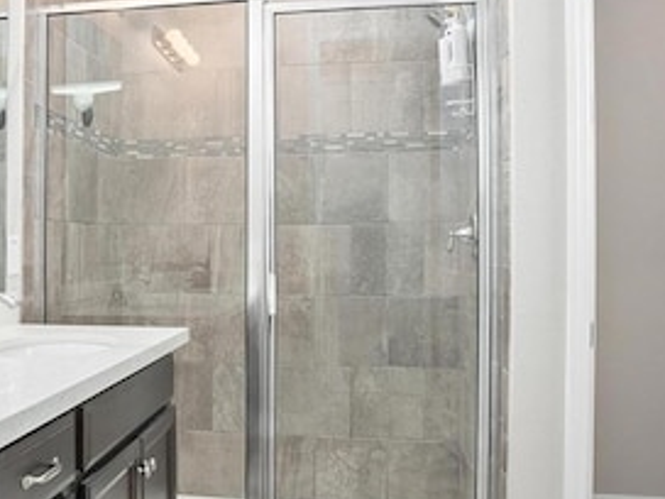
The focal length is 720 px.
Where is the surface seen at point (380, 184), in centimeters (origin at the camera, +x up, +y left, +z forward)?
(22, -15, 255)

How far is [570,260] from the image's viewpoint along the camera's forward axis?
211 cm

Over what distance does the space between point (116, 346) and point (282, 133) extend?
102cm

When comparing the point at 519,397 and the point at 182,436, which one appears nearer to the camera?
the point at 519,397

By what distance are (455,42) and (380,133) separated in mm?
370

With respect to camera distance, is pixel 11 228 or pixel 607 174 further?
pixel 607 174

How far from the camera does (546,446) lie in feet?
7.05

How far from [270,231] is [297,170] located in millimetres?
241

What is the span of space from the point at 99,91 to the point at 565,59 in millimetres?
1498

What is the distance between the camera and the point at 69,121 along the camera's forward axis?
2413mm

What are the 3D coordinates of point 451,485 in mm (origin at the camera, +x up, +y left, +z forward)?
(-826, -393, 2636)

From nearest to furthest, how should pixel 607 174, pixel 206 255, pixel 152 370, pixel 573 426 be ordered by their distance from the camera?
pixel 152 370 < pixel 573 426 < pixel 206 255 < pixel 607 174

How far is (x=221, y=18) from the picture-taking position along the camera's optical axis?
2432 millimetres

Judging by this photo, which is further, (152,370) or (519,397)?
(519,397)

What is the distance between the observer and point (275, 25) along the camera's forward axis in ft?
7.95

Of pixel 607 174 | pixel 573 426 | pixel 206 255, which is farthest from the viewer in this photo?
pixel 607 174

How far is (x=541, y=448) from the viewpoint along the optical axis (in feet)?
7.05

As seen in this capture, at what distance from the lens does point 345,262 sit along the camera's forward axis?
2.57 meters

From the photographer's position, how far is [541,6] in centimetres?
212

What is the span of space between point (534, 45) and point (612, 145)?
3.44 ft

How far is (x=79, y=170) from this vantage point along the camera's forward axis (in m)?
2.44

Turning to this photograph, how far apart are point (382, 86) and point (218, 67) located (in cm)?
56

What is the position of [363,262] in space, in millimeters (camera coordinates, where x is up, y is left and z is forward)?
(-47, -89, 2574)
